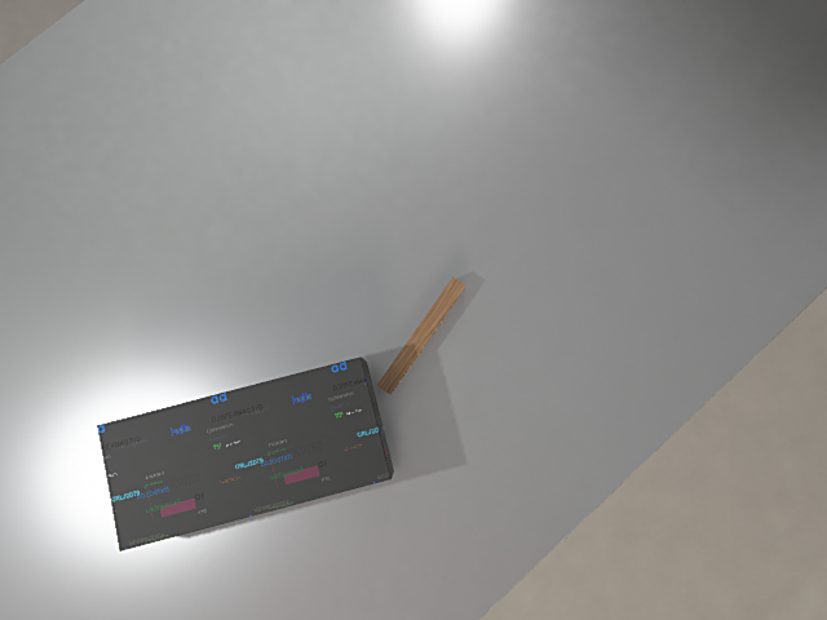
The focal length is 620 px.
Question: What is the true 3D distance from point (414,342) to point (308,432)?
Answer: Approximately 12 cm

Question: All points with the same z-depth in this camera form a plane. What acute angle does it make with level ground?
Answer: Approximately 9 degrees

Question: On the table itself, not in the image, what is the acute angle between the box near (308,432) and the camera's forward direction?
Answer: Approximately 77 degrees

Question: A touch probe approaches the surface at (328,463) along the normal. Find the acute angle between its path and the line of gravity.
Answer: Approximately 0 degrees

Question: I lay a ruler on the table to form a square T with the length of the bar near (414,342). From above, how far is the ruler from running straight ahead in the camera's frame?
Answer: Approximately 55 degrees

